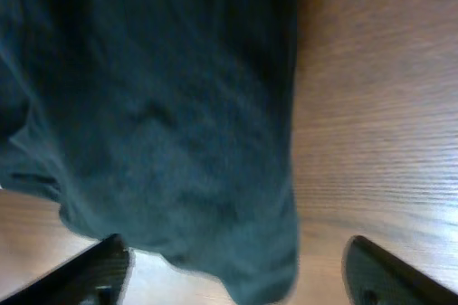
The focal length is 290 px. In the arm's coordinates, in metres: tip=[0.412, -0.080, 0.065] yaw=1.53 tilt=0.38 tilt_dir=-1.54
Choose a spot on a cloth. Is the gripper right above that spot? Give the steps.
Cloth: pixel (149, 116)
Going straight down, the gripper lands at: (281, 163)
Offset right in the image ≈ -0.072 m
Offset up in the image ≈ 0.016 m
Image right, in the arm's axes = (cos(yaw), sin(yaw)) = (cos(1.53), sin(1.53)) = (0.041, 0.999)
Image up, in the arm's axes = (-sin(yaw), cos(yaw)) = (-0.999, 0.041)
Move = offset right × image right + offset up × image up = -0.072 × (0.041, 0.999) + 0.016 × (-0.999, 0.041) = (-0.019, -0.071) m
New position = tip + move = (0.412, -0.080) + (-0.019, -0.071) = (0.393, -0.151) m
Length of the move = √((-0.019)² + (-0.071)²) = 0.073 m
Lined up (within 0.02 m)? 0.073 ≥ 0.02, so no
